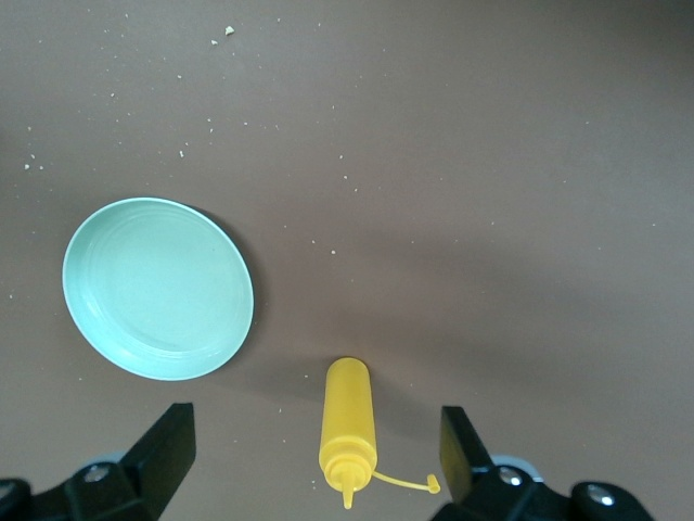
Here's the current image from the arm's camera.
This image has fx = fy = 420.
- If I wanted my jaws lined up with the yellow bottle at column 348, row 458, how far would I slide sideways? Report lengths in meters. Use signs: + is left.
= -0.011
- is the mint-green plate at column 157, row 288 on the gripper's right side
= No.
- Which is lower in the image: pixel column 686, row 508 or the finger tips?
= Pixel column 686, row 508.
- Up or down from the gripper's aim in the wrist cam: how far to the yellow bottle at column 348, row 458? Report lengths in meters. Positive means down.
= 0.114
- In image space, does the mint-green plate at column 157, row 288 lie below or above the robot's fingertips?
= Above.
